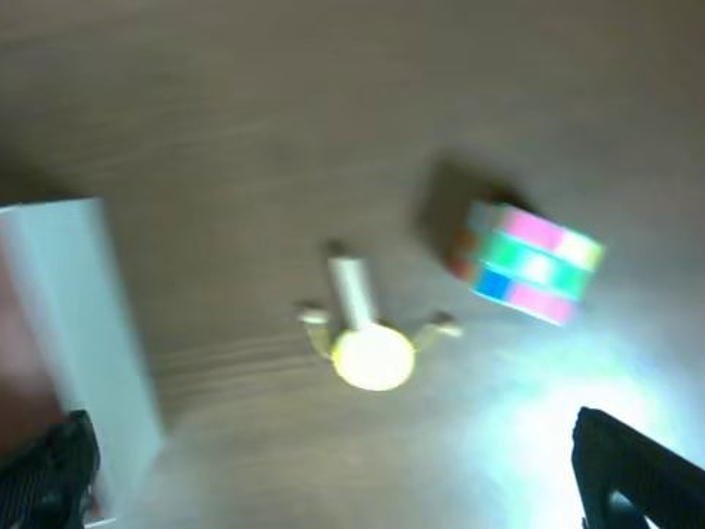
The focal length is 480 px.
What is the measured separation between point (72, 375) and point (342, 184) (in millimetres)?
206

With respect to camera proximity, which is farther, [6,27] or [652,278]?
[652,278]

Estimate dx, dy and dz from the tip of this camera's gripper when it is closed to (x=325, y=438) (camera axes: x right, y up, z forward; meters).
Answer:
(-0.015, -0.100, 0.274)

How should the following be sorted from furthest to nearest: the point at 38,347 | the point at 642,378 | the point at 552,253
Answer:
the point at 642,378, the point at 38,347, the point at 552,253

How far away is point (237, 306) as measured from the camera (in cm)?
34.7

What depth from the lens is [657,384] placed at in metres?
0.373

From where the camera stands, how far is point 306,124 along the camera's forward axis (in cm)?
32.6

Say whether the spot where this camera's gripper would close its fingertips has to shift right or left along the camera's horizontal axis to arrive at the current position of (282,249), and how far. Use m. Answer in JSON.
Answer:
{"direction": "left", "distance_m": 0.044}

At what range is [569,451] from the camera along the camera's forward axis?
14.95 inches

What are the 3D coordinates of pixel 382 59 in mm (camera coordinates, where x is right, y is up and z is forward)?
(20, 138, 321)

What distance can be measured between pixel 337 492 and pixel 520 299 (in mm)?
213

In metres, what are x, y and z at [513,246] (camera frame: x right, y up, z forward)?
(0.096, 0.011, 0.293)

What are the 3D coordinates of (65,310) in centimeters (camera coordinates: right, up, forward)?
(-16.4, -2.6, 26.1)

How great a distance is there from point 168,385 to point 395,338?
17.6cm

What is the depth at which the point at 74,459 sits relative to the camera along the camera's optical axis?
8.3cm

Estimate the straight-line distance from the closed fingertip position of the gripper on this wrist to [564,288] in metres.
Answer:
0.247

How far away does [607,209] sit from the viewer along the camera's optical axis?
13.65 inches

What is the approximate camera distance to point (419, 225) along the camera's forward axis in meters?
0.342

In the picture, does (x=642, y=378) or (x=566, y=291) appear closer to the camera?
(x=566, y=291)

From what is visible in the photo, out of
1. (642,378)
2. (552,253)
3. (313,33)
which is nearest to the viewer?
(552,253)

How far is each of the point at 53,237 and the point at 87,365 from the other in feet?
0.255

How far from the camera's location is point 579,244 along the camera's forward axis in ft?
0.967

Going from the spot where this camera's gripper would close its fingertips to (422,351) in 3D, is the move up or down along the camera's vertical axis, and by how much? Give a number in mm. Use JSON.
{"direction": "down", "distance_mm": 31}

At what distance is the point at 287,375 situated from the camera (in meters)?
0.358

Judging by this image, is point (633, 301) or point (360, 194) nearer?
point (360, 194)

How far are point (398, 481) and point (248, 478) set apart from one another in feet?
0.389

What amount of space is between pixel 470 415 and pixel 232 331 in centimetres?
19.2
